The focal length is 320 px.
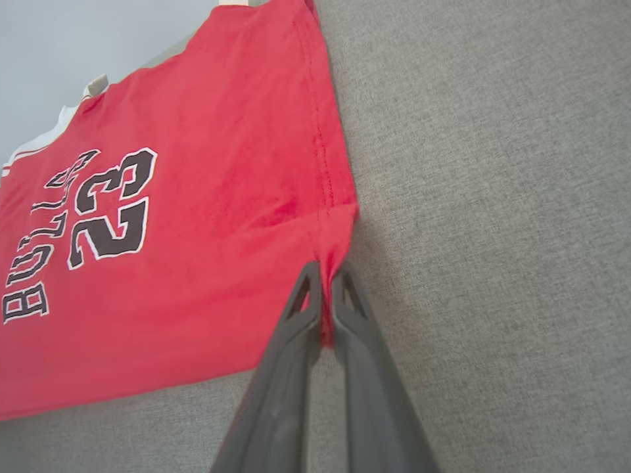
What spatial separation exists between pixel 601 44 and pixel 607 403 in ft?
0.53

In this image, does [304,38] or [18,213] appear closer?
[304,38]

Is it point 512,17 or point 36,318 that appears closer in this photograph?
point 512,17

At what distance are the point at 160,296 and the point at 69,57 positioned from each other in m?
0.57

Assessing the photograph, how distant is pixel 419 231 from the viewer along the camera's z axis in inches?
5.65

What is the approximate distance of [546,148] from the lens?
13.5cm

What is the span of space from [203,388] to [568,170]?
195mm

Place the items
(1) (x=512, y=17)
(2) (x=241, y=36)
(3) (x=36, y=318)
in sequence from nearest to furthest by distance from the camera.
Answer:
1. (1) (x=512, y=17)
2. (3) (x=36, y=318)
3. (2) (x=241, y=36)

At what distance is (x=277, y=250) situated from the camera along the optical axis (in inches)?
6.28

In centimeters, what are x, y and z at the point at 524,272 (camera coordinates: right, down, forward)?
(8.2, 1.4, 12.0)

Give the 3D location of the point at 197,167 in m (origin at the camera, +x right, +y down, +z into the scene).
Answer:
(-0.076, -0.045, 0.219)

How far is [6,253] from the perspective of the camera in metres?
0.29

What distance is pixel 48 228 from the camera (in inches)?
10.59

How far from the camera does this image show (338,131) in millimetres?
183

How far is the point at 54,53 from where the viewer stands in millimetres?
541

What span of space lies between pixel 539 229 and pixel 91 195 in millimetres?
296

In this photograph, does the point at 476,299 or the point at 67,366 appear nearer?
the point at 476,299

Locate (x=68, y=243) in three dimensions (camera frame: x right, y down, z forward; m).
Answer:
(-0.181, 0.005, 0.246)

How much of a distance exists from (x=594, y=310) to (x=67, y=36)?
0.72m

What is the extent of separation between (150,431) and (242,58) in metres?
0.25

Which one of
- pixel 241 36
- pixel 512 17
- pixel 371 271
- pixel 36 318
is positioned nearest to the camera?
pixel 371 271

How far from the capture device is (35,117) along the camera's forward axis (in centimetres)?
62.3

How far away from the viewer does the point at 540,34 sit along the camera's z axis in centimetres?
16.0
